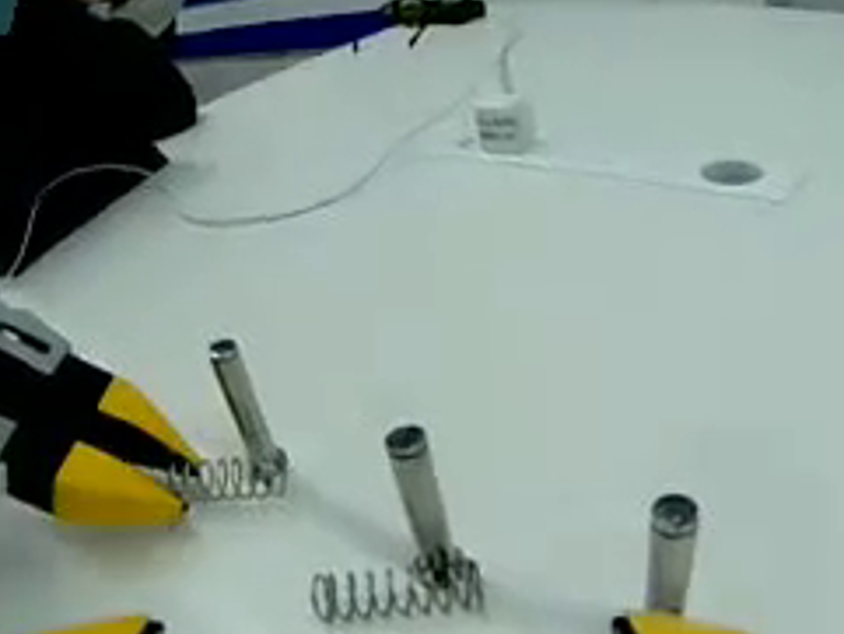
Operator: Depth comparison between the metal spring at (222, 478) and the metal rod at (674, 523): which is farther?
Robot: The metal spring is more distant.
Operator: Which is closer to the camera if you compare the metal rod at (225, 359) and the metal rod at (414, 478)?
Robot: That would be the metal rod at (414, 478).
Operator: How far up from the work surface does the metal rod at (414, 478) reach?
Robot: It's 2 inches tall.
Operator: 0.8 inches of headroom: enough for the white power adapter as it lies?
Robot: no
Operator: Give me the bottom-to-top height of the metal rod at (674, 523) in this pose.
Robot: I'd say 2 inches.
